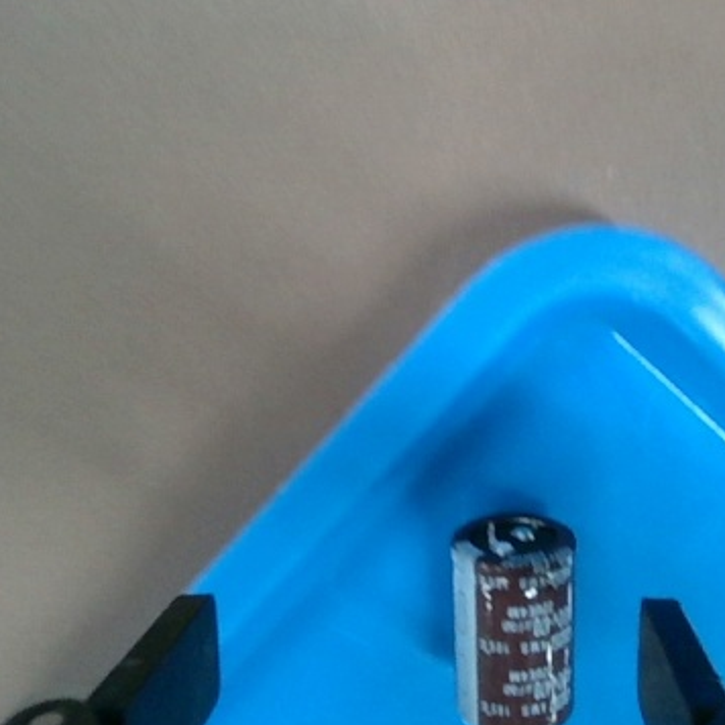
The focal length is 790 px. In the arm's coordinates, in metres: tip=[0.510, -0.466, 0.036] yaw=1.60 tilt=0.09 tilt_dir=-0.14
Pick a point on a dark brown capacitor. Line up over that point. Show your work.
Dark brown capacitor: pixel (518, 626)
Where the gripper would land: (439, 559)
Gap right in the picture ~ 0.019 m
Gap up in the picture ~ -0.003 m
Picture right, in the arm's axes = (cos(yaw), sin(yaw)) = (cos(1.60), sin(1.60)) = (-0.029, 1.000)
Picture up, in the arm's axes = (-sin(yaw), cos(yaw)) = (-1.000, -0.029)
Move = gap right * picture right + gap up * picture up = 0.019 * (-0.029, 1.000) + (-0.003) * (-1.000, -0.029) = (0.002, 0.019) m
Target = tip + move = (0.510, -0.466) + (0.002, 0.019) = (0.512, -0.447) m
Length of the move = sqrt(0.002**2 + 0.019**2) = 0.019 m
Lined up before moving (within 0.02 m)? 0.019 < 0.02, so yes
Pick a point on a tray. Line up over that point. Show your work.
Tray: pixel (715, 341)
Where the gripper would land: (439, 559)
Gap right in the picture ~ 0.061 m
Gap up in the picture ~ 0.062 m
Picture right, in the arm's axes = (cos(yaw), sin(yaw)) = (cos(1.60), sin(1.60)) = (-0.029, 1.000)
Picture up, in the arm's axes = (-sin(yaw), cos(yaw)) = (-1.000, -0.029)
Move = gap right * picture right + gap up * picture up = 0.061 * (-0.029, 1.000) + 0.062 * (-1.000, -0.029) = (-0.064, 0.059) m
Target = tip + move = (0.510, -0.466) + (-0.064, 0.059) = (0.446, -0.407) m
Length of the move = sqrt((-0.064)**2 + 0.059**2) = 0.087 m
Lined up before moving (within 0.02 m)? 0.087 >= 0.02, so no
